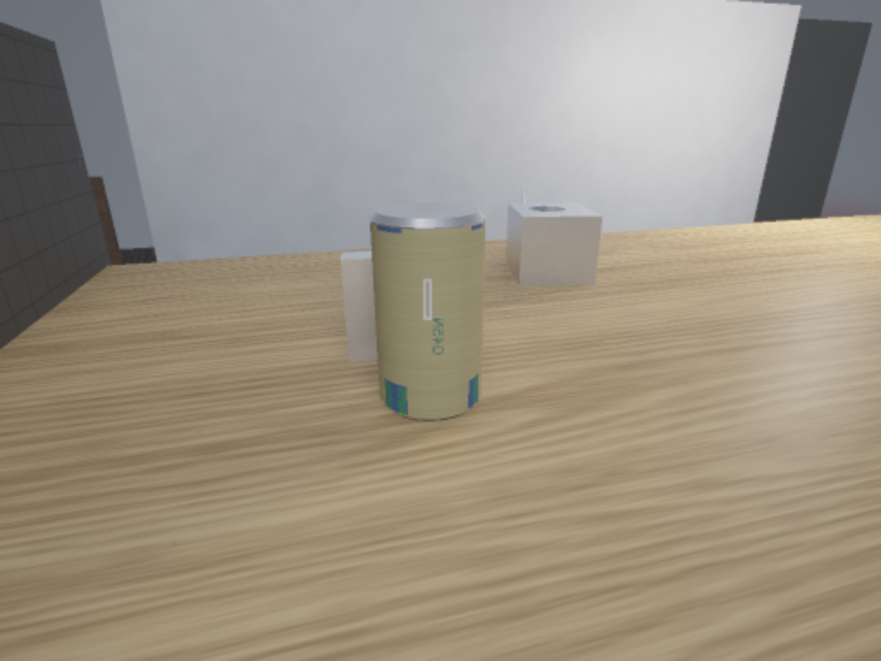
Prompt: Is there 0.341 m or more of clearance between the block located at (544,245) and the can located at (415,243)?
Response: No.

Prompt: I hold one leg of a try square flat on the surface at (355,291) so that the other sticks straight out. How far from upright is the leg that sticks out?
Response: 90°.

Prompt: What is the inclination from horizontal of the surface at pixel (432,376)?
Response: 90°.

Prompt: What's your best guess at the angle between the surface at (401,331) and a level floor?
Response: 90°.

